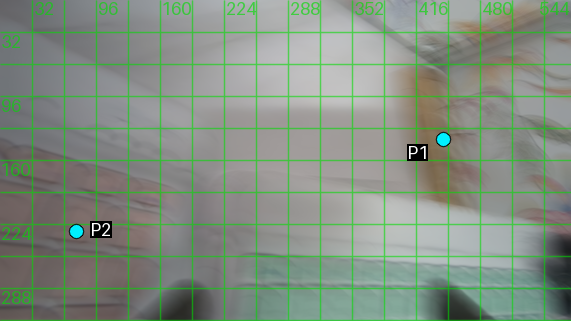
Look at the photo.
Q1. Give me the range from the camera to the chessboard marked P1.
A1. 37.4 cm

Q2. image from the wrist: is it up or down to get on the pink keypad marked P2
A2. Up

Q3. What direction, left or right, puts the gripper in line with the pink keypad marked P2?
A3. Left

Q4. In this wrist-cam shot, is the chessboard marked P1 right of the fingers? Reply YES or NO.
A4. YES

